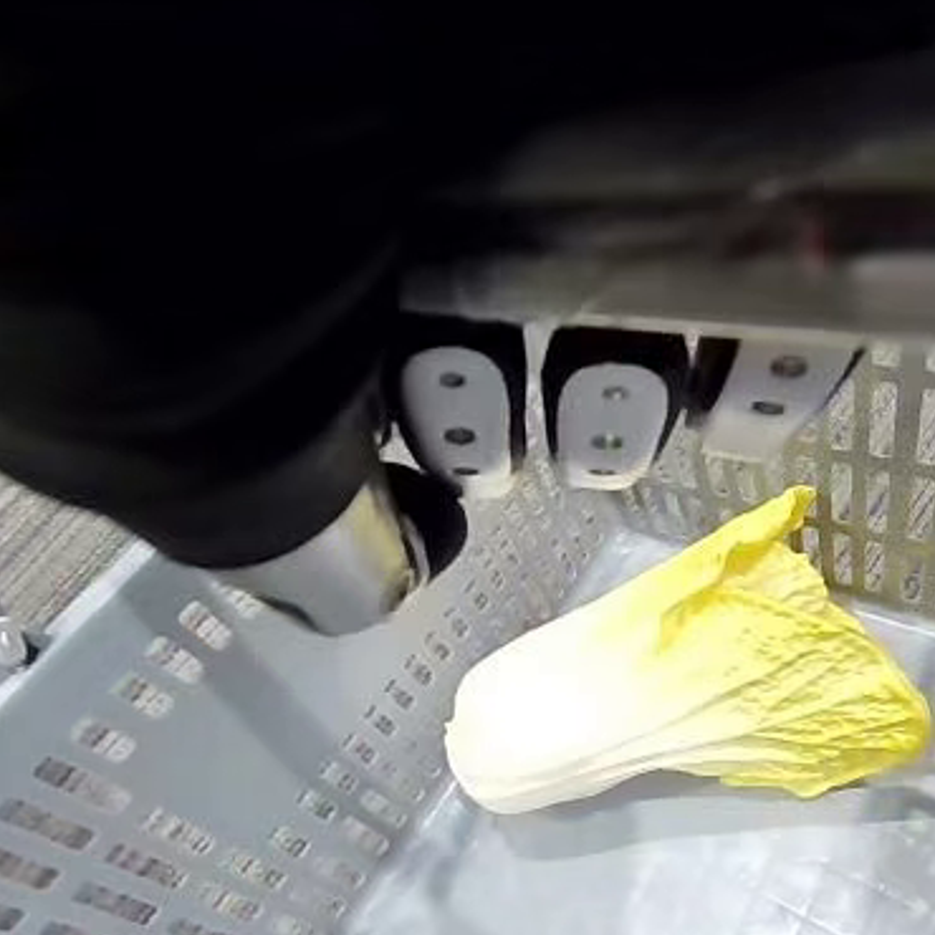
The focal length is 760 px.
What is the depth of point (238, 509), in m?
0.074
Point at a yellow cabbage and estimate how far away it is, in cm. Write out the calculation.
Location: (703, 696)
Opposite edges: (501, 812), (857, 621)
Size in the image = √((857 − 501)² + (812 − 621)²) = 404 px
Physical size ≈ 15.6 cm
Distance from the camera = focal length × physical size / size in the image = 760 × 15.6 / 404 = 29.3 cm
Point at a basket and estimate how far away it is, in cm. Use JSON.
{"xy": [150, 868], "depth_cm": 24.9}
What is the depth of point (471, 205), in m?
0.061
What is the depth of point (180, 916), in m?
0.262
